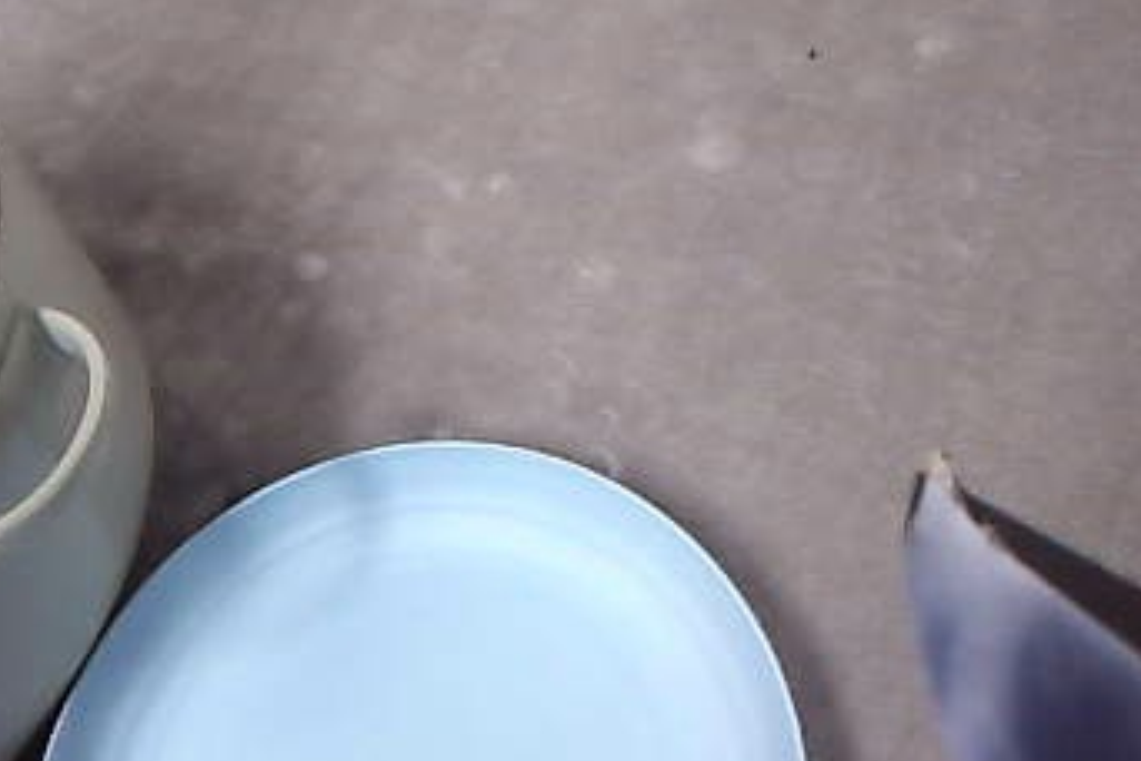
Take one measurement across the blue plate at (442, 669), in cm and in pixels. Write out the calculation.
Actual size ~ 19.6 cm
Edge pixels: (55, 735), (799, 735)
Size in pixels = 799 - 55 = 744 px
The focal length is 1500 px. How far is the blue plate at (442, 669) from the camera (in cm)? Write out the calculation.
Depth = focal length * actual size / size in pixels = 1500 * 19.6 / 744 = 39.5 cm
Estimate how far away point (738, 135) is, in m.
0.52
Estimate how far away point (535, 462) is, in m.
0.43
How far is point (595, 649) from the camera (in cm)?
41.3
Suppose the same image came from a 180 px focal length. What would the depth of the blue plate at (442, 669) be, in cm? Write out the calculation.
Depth = focal length * actual size / size in pixels = 180 * 19.6 / 744 = 4.7 cm
